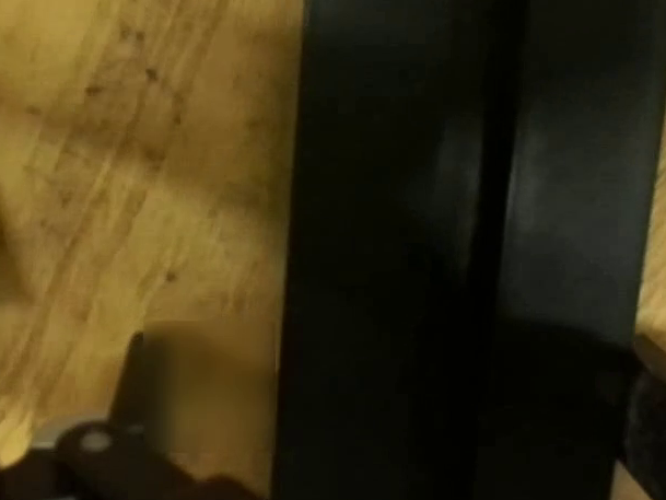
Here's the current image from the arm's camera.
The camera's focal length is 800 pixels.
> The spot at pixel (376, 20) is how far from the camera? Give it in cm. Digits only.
13.9
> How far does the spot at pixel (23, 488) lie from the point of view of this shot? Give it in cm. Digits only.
10.7
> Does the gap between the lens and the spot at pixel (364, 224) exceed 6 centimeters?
Yep.
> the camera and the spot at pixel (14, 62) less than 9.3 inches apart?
Yep.
